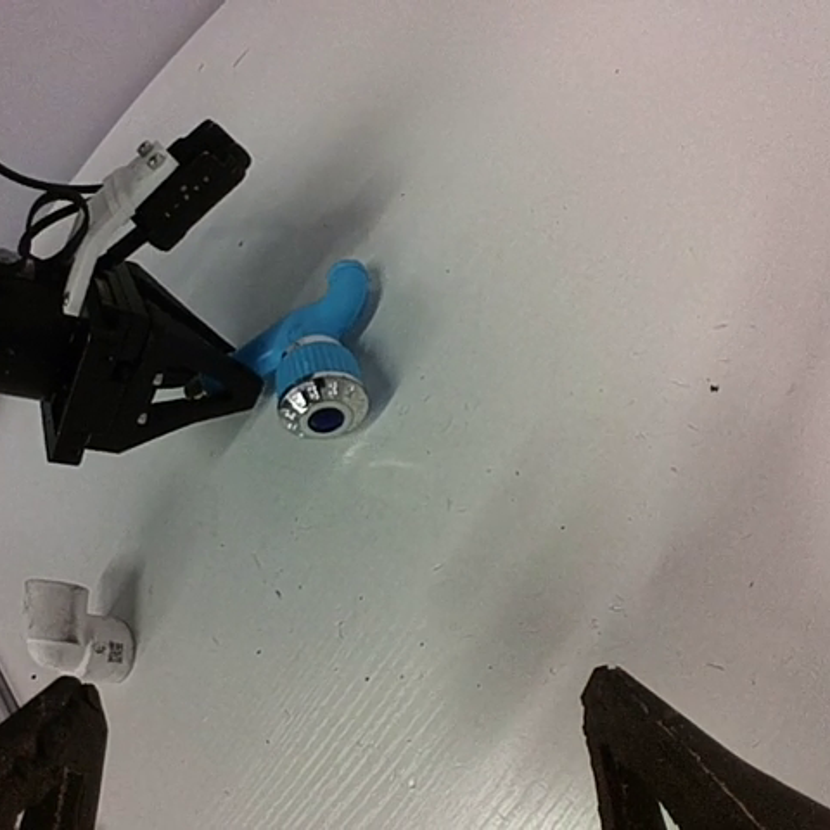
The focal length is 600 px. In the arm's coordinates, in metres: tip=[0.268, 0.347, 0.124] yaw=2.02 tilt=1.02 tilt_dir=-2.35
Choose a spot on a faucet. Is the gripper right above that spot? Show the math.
Faucet: at (317, 355)
Spot straight below the gripper: (513, 696)
Offset right in the image ~ -0.060 m
Offset up in the image ~ 0.140 m
Image right, in the arm's axes = (cos(yaw), sin(yaw)) = (cos(2.02), sin(2.02)) = (-0.434, 0.901)
Image up, in the arm's axes = (-sin(yaw), cos(yaw)) = (-0.901, -0.434)
Move = offset right * image right + offset up * image up = -0.060 * (-0.434, 0.901) + 0.140 * (-0.901, -0.434) = (-0.100, -0.115) m
Goal = tip + move = (0.268, 0.347) + (-0.100, -0.115) = (0.168, 0.232) m
Length of the move = sqrt((-0.100)**2 + (-0.115)**2) = 0.152 m
Lined up (within 0.02 m)? 0.152 >= 0.02, so no
